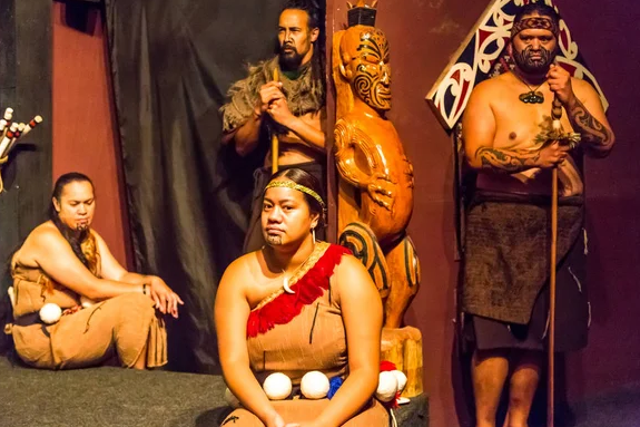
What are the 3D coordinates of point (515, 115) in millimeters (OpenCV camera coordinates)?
(783, -392, 4077)

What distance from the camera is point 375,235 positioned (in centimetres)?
382

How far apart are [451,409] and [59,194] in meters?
2.01

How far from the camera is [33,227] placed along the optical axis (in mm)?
5152

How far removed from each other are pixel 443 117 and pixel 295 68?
2.44ft

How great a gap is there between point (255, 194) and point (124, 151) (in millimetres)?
1046

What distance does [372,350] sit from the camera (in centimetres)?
306

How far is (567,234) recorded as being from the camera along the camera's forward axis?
4.16 metres

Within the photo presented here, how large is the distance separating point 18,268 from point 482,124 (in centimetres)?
223

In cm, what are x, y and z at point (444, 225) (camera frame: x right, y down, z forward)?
(53, 5, 432)

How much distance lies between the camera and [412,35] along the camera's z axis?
13.8 ft

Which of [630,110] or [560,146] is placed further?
[630,110]

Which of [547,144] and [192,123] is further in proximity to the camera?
[192,123]

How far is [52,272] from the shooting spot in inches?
182

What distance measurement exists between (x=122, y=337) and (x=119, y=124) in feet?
4.21

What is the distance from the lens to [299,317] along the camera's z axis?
3130 mm

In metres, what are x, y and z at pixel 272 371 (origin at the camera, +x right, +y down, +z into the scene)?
(-0.15, 0.49, 3.18)

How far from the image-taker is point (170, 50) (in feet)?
17.1

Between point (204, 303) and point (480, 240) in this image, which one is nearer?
point (480, 240)

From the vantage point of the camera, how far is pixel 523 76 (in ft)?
13.7

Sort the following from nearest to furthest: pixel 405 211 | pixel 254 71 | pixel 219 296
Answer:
pixel 219 296 → pixel 405 211 → pixel 254 71

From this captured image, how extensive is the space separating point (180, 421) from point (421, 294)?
114 centimetres

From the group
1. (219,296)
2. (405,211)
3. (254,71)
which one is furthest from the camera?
(254,71)
